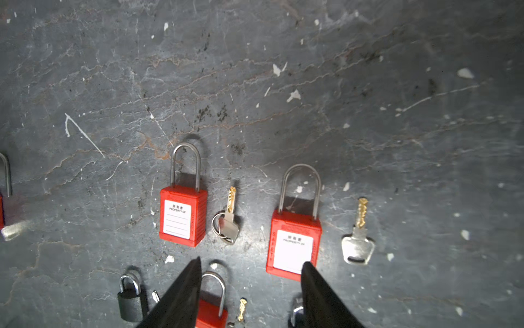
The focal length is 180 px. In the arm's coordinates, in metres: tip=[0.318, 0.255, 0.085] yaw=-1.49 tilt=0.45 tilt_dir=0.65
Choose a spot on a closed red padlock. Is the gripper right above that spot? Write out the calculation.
Closed red padlock: pixel (183, 217)
Going straight down, the gripper lands at: (270, 215)
Error right in the image ≈ -0.075 m
Error up in the image ≈ -0.001 m
Image right, in the arm's axes = (cos(yaw), sin(yaw)) = (cos(-1.49), sin(-1.49)) = (0.081, -0.997)
Image up, in the arm's axes = (-sin(yaw), cos(yaw)) = (0.997, 0.081)
Move = error right × image right + error up × image up = -0.075 × (0.081, -0.997) + (-0.001) × (0.997, 0.081) = (-0.007, 0.075) m
Target = tip + move = (0.318, 0.255) + (-0.007, 0.075) = (0.311, 0.330) m
Distance to move = √((-0.007)² + 0.075²) = 0.075 m
Lined up (within 0.02 m)? 0.075 ≥ 0.02, so no
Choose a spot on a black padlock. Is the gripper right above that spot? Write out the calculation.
Black padlock: pixel (130, 301)
Going straight down, the gripper lands at: (270, 215)
Error right in the image ≈ -0.153 m
Error up in the image ≈ -0.100 m
Image right, in the arm's axes = (cos(yaw), sin(yaw)) = (cos(-1.49), sin(-1.49)) = (0.081, -0.997)
Image up, in the arm's axes = (-sin(yaw), cos(yaw)) = (0.997, 0.081)
Move = error right × image right + error up × image up = -0.153 × (0.081, -0.997) + (-0.100) × (0.997, 0.081) = (-0.112, 0.144) m
Target = tip + move = (0.318, 0.255) + (-0.112, 0.144) = (0.206, 0.399) m
Distance to move = √((-0.112)² + 0.144²) = 0.182 m
Lined up (within 0.02 m)? 0.182 ≥ 0.02, so no
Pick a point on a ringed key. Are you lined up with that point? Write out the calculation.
Ringed key: pixel (228, 224)
Going straight down, the gripper lands at: (270, 215)
Error right in the image ≈ -0.039 m
Error up in the image ≈ -0.010 m
Image right, in the arm's axes = (cos(yaw), sin(yaw)) = (cos(-1.49), sin(-1.49)) = (0.081, -0.997)
Image up, in the arm's axes = (-sin(yaw), cos(yaw)) = (0.997, 0.081)
Move = error right × image right + error up × image up = -0.039 × (0.081, -0.997) + (-0.010) × (0.997, 0.081) = (-0.013, 0.038) m
Target = tip + move = (0.318, 0.255) + (-0.013, 0.038) = (0.305, 0.293) m
Distance to move = √((-0.013)² + 0.038²) = 0.040 m
Lined up (within 0.02 m)? 0.040 ≥ 0.02, so no
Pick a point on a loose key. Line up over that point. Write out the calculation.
Loose key: pixel (357, 238)
Going straight down, the gripper lands at: (270, 215)
Error right in the image ≈ 0.072 m
Error up in the image ≈ -0.012 m
Image right, in the arm's axes = (cos(yaw), sin(yaw)) = (cos(-1.49), sin(-1.49)) = (0.081, -0.997)
Image up, in the arm's axes = (-sin(yaw), cos(yaw)) = (0.997, 0.081)
Move = error right × image right + error up × image up = 0.072 × (0.081, -0.997) + (-0.012) × (0.997, 0.081) = (-0.006, -0.073) m
Target = tip + move = (0.318, 0.255) + (-0.006, -0.073) = (0.312, 0.182) m
Distance to move = √((-0.006)² + (-0.073)²) = 0.073 m
Lined up before the move (within 0.02 m)? 0.073 ≥ 0.02, so no
